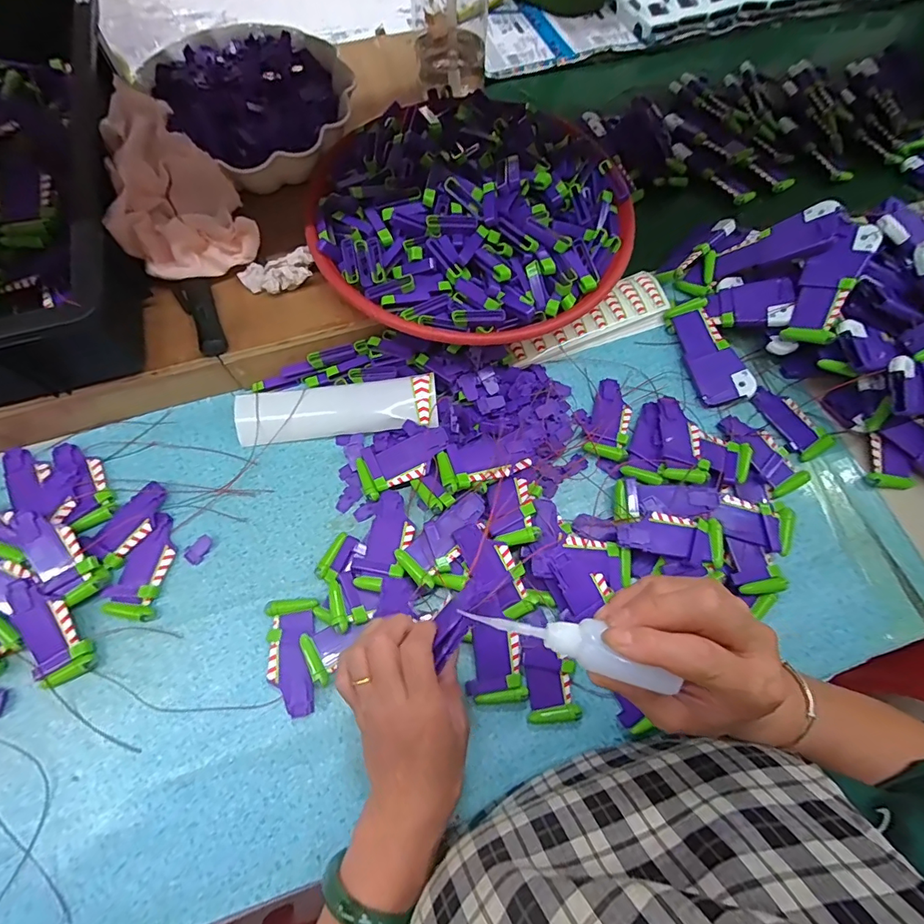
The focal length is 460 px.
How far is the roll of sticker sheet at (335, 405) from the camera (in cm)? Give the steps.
Edges: (233, 421), (436, 400)
Real size ≈ 19.9 cm
Size in pixels = √((436 − 233)² + (421 − 400)²) = 204 px
Distance = focal length × real size / size in pixels = 460 × 19.9 / 204 = 44.9 cm
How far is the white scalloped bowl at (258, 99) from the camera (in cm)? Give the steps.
Edges: (135, 82), (354, 82)
Real size ≈ 22.9 cm
Size in pixels = 354 − 135 = 219 px
Distance = focal length × real size / size in pixels = 460 × 22.9 / 219 = 48.1 cm
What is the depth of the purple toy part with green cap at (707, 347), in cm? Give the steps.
Edges: (673, 308), (739, 399)
Real size ≈ 12.0 cm
Size in pixels = √((739 − 673)² + (399 − 308)²) = 112 px
Distance = focal length × real size / size in pixels = 460 × 12.0 / 112 = 49.3 cm
